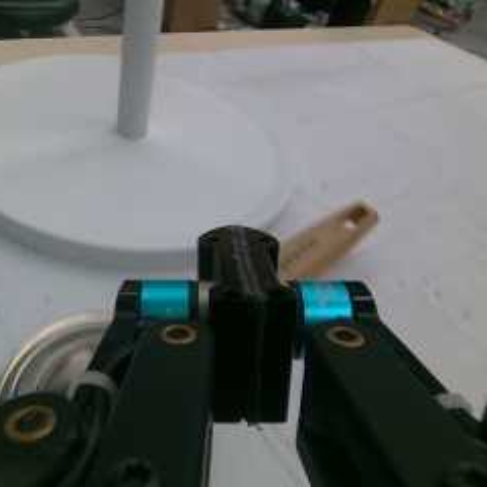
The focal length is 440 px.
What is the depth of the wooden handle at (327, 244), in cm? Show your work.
Actual span ≈ 2.0 cm
Endpoints: (315, 224), (337, 260)
Span in the image = sqrt((337 - 315)^2 + (260 - 224)^2) = 42 px
Depth = focal length * actual span / span in the image = 440 * 2.0 / 42 = 21.0 cm
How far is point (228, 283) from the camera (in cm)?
8.4
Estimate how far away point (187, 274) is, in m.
0.213
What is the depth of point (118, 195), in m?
0.225
